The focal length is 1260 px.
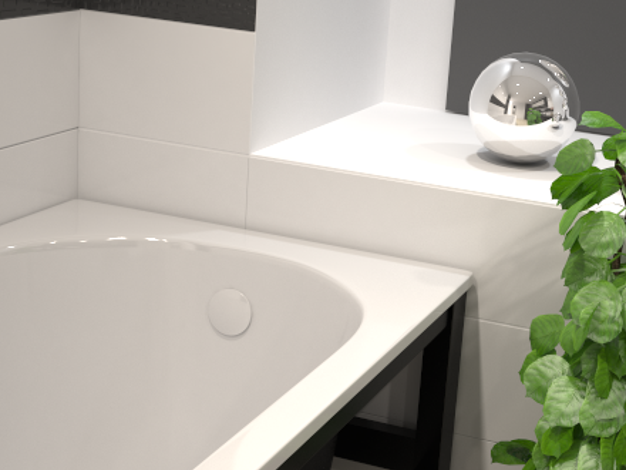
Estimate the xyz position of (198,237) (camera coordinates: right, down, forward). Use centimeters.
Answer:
(-25, 0, 284)

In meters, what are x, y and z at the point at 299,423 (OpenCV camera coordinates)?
(-0.02, 0.29, 1.94)

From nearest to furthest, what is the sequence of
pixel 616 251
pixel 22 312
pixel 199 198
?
pixel 616 251 → pixel 22 312 → pixel 199 198

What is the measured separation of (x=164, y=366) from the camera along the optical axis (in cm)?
287

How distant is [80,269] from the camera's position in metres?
2.80

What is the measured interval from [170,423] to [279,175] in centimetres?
61

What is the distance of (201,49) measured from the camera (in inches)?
113

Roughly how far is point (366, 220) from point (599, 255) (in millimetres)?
714

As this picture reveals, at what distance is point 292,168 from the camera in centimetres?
285

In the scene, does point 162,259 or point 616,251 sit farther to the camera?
point 162,259

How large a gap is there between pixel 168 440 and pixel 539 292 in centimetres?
90

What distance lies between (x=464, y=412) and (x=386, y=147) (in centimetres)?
67

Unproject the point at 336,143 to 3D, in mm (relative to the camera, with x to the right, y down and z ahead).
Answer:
(58, -223, 3057)

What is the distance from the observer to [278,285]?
274 cm

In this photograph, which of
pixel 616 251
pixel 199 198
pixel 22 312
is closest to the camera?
pixel 616 251

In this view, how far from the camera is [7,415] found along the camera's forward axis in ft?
9.01

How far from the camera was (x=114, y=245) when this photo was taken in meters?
2.82

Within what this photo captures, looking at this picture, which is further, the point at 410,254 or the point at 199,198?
the point at 199,198

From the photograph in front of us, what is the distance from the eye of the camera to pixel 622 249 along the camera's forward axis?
258cm

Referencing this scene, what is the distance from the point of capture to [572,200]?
8.10ft

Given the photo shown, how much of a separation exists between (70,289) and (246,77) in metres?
0.60

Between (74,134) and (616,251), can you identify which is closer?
(616,251)

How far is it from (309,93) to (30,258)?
32.0 inches
